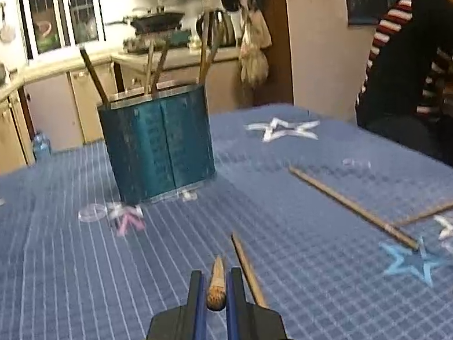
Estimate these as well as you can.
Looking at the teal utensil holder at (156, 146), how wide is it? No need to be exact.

14 cm.

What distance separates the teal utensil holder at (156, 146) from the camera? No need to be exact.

45 cm.

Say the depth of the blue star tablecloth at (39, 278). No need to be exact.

35 cm.

